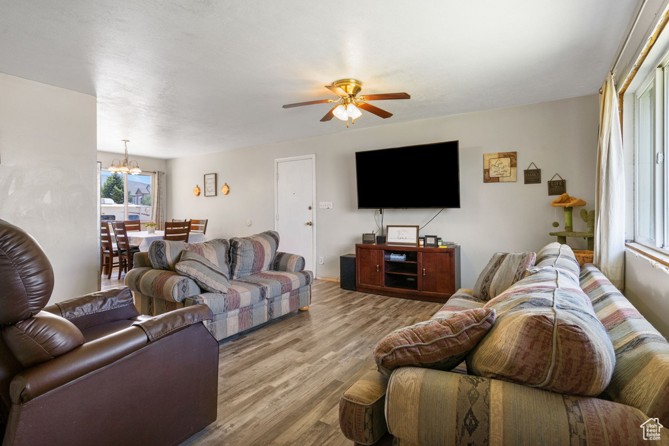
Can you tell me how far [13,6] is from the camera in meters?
2.08

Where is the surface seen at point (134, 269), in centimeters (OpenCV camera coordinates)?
(-189, 44, 324)

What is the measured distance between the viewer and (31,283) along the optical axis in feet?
3.67

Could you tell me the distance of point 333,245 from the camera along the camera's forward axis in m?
5.53

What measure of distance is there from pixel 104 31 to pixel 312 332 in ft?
9.32

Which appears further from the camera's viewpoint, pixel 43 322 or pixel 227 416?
pixel 227 416

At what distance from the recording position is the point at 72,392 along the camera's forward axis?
46.8 inches

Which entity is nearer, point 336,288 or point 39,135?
point 39,135

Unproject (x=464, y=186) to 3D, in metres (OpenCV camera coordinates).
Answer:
(1.68, -0.47, 4.42)

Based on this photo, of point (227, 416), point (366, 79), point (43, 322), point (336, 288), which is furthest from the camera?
point (336, 288)

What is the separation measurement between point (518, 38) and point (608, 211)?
1.50m

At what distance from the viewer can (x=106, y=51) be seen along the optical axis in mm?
2660

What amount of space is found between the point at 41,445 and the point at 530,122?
15.6 ft

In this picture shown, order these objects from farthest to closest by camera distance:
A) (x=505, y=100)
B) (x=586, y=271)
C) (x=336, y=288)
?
1. (x=336, y=288)
2. (x=505, y=100)
3. (x=586, y=271)

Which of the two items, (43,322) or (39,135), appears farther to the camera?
(39,135)

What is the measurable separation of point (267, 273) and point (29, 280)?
2702mm

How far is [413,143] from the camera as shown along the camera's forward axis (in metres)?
4.76

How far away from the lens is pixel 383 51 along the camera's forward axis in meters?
2.66

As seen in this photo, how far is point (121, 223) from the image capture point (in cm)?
547

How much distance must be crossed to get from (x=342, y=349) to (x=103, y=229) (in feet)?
16.7

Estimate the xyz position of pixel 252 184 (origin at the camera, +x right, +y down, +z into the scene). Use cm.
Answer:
(-156, -73, 652)

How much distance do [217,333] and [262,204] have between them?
380 centimetres

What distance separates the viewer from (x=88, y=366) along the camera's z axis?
4.03 feet
